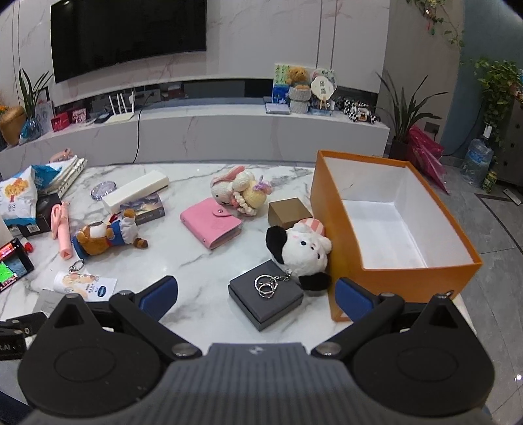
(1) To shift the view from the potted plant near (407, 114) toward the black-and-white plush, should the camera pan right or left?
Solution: left
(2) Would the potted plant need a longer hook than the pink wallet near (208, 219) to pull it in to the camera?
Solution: yes
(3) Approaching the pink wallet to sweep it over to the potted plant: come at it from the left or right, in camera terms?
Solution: left
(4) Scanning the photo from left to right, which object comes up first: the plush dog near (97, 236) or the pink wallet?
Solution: the plush dog
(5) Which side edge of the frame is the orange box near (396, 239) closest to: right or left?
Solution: right
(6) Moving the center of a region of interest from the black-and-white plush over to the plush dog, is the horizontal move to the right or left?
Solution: left
